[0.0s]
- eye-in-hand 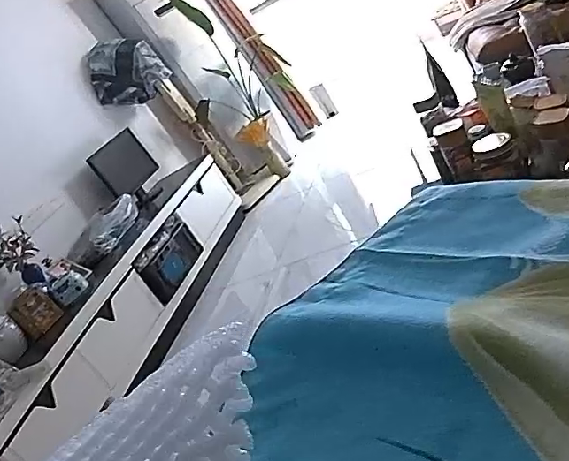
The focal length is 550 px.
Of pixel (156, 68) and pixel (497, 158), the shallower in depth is pixel (497, 158).
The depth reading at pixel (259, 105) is 12 feet.
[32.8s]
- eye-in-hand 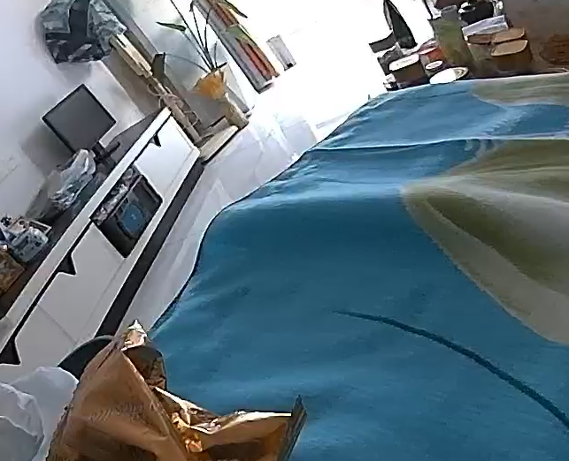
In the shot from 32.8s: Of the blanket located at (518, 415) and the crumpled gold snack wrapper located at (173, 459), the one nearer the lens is the crumpled gold snack wrapper.
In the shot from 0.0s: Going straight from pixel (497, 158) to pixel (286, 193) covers 7 feet.
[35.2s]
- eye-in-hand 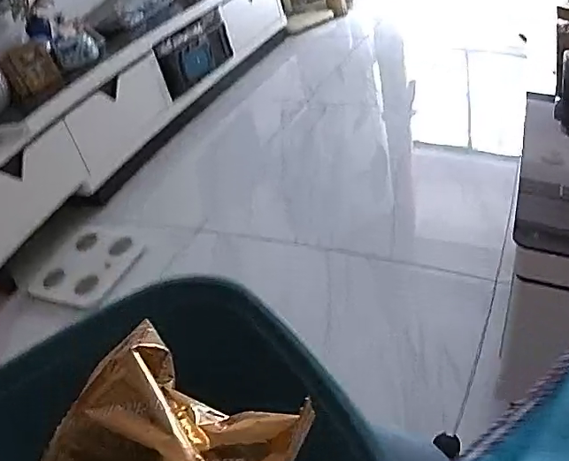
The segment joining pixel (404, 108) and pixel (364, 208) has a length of 2 feet.
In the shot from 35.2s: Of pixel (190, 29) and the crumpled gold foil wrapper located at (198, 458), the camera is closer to the crumpled gold foil wrapper located at (198, 458).
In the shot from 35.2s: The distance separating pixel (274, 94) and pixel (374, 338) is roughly 5 feet.
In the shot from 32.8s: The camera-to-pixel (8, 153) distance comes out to 8 feet.
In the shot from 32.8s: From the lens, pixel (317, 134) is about 9 feet away.
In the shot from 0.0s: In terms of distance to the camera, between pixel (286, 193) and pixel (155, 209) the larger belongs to pixel (286, 193).
